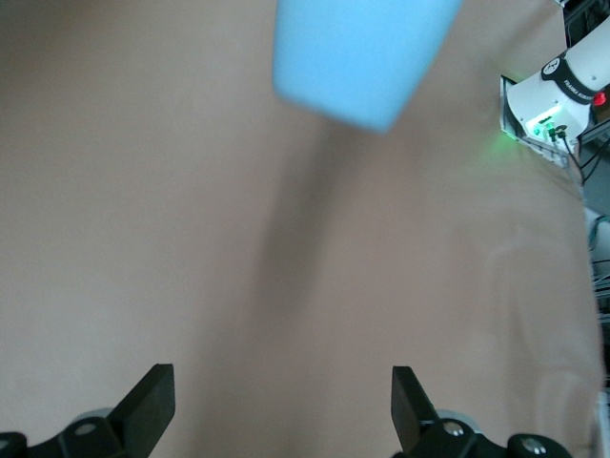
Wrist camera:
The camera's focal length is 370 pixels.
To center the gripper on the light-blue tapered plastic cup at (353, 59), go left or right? To line up with the light-blue tapered plastic cup at (353, 59), the gripper must shift right.
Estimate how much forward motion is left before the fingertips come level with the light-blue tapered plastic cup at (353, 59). Projected onto the approach axis, the distance from the fingertips to the light-blue tapered plastic cup at (353, 59) comes to 9.1 cm.
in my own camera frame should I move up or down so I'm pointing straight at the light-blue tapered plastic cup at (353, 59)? From the wrist cam's viewpoint, getting the tool on the light-blue tapered plastic cup at (353, 59) means going up.
